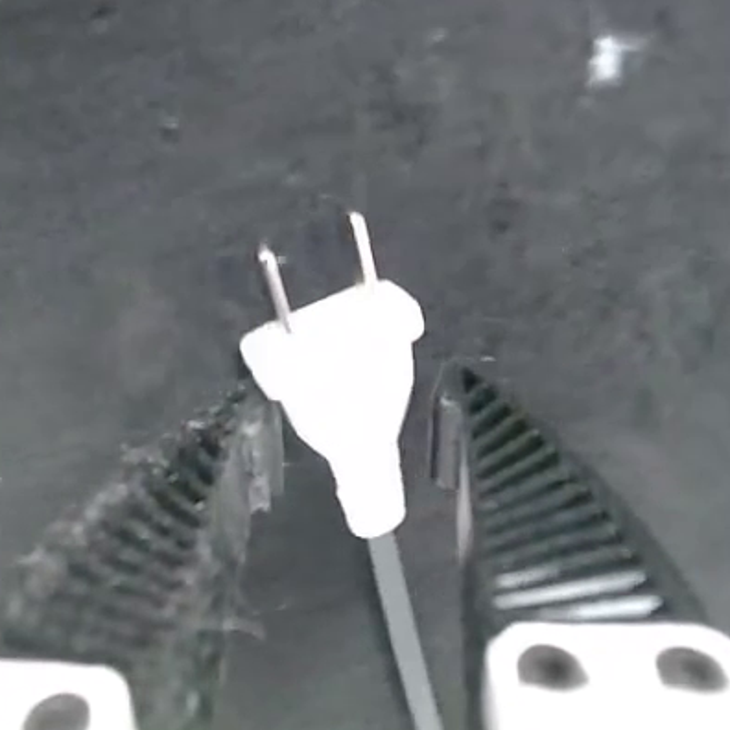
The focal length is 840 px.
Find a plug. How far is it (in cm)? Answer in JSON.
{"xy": [332, 360], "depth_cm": 11.1}
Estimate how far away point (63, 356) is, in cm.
11.2
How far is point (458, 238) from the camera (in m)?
0.120
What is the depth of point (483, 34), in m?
0.110
